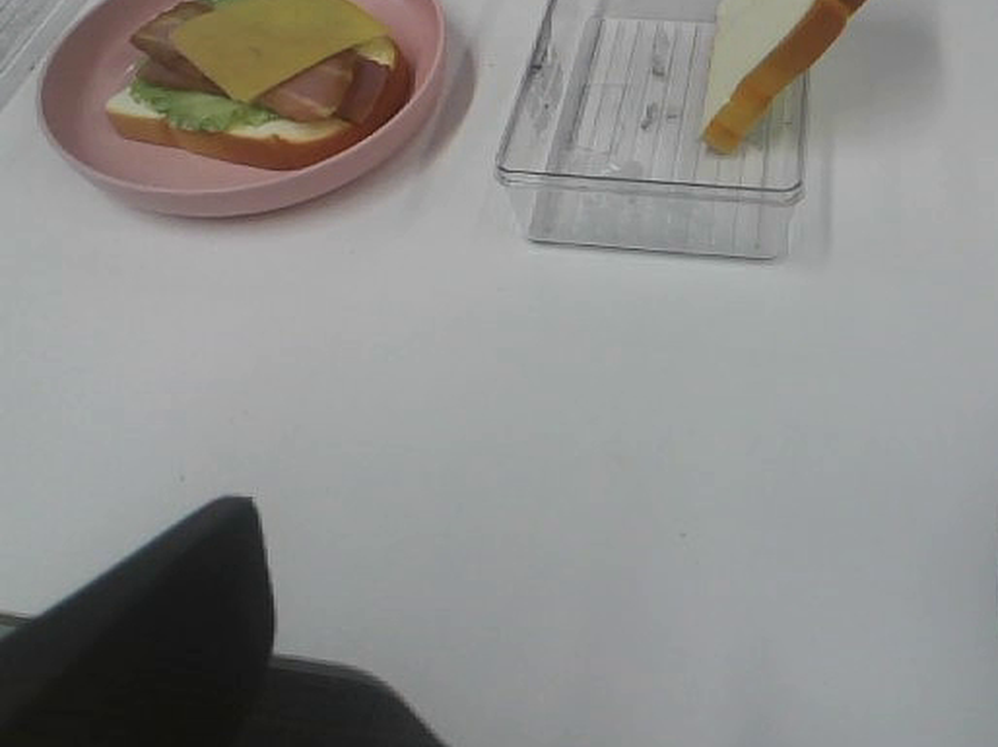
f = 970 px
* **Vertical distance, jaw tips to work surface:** 22.2 centimetres
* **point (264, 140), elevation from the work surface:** 2.4 centimetres
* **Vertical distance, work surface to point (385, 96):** 2.0 centimetres
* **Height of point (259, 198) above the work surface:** 2.2 centimetres
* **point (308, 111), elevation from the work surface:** 3.5 centimetres
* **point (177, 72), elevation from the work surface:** 3.4 centimetres
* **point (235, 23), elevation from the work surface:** 3.7 centimetres
